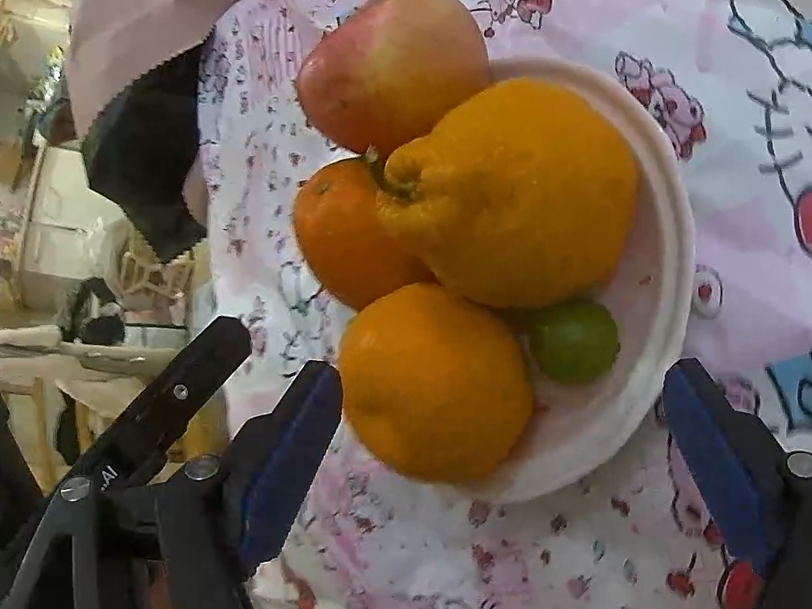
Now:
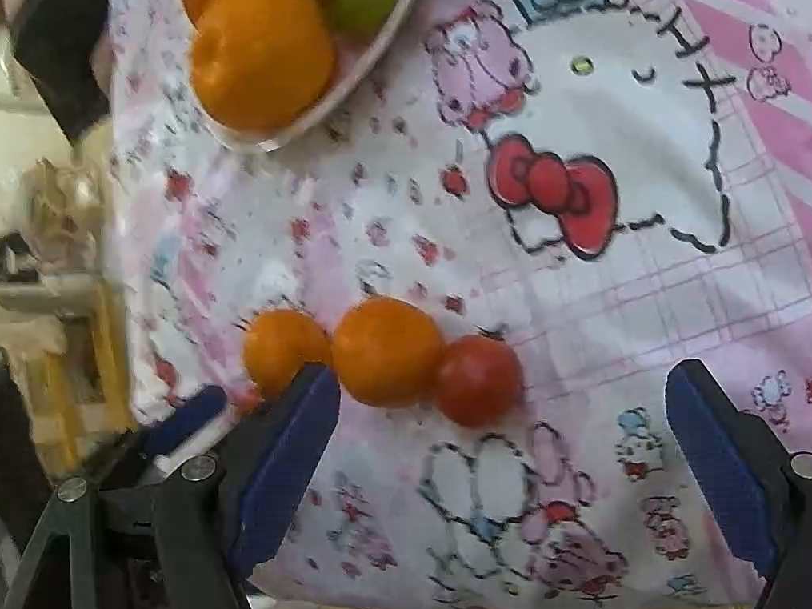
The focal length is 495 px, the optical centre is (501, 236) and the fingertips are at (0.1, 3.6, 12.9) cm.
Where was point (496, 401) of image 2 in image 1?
out of view
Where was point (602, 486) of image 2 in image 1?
out of view
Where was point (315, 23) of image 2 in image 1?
[513, 381]
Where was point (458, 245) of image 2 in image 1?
out of view
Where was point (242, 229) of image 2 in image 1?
[403, 517]
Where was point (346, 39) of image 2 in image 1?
[547, 380]
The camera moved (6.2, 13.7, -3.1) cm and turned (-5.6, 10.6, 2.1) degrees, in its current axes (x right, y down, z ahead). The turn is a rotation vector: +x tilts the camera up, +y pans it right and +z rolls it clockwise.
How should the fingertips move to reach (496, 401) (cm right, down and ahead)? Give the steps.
Match in image 1: out of view, so can't triangulate
Estimated depth ≈ 16.5 cm
Right of the camera ≈ -0.2 cm
Down from the camera ≈ 5.7 cm
From the fingertips = (right, down, depth) − fingertips = (-0.2, 5.7, 16.5) − (0.1, 3.6, 12.9) = (-0.3, 2.1, 3.6) cm
If I closed now, would that point be between the fingertips? no
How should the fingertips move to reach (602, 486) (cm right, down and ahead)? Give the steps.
Match in image 1: out of view, so can't triangulate
Estimated depth ≈ 14.9 cm
Right of the camera ≈ 3.4 cm
Down from the camera ≈ 8.5 cm
From the fingertips = (right, down, depth) − fingertips = (3.4, 8.5, 14.9) − (0.1, 3.6, 12.9) = (3.3, 4.9, 2.0) cm
If I closed now, would that point be between the fingertips? no
